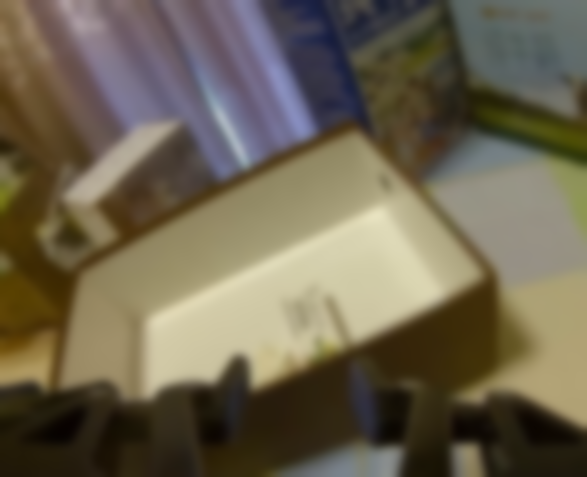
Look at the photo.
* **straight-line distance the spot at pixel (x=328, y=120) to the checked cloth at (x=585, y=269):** 12 inches
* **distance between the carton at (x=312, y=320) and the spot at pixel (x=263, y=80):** 46 inches
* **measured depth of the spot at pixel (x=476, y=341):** 10 inches
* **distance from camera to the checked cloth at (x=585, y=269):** 12 inches
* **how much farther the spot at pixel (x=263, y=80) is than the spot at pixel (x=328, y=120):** 36 inches
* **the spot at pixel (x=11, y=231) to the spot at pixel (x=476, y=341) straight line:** 46 inches
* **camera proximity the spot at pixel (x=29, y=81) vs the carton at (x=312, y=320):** the carton at (x=312, y=320)
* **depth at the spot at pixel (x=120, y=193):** 20 inches
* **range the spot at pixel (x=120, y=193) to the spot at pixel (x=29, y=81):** 52 inches
